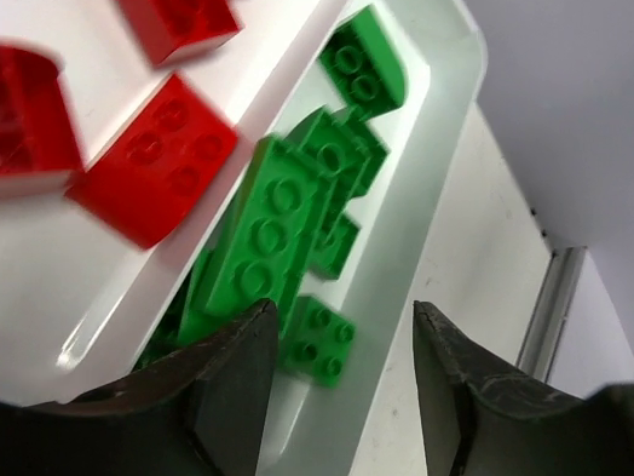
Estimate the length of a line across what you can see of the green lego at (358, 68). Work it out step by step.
Actual size ≈ 3.5 cm
Endpoints: (334, 82), (394, 50)
Size in the image = √((394 − 334)² + (82 − 50)²) = 68 px
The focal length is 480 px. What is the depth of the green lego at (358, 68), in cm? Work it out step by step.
Depth = focal length × actual size ÷ size in the image = 480 × 3.5 ÷ 68 = 24.7 cm
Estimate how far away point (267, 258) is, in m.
0.167
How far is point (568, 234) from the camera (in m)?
0.494
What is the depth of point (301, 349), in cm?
19.8
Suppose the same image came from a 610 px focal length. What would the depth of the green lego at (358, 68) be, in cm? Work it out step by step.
Depth = focal length × actual size ÷ size in the image = 610 × 3.5 ÷ 68 = 31.4 cm
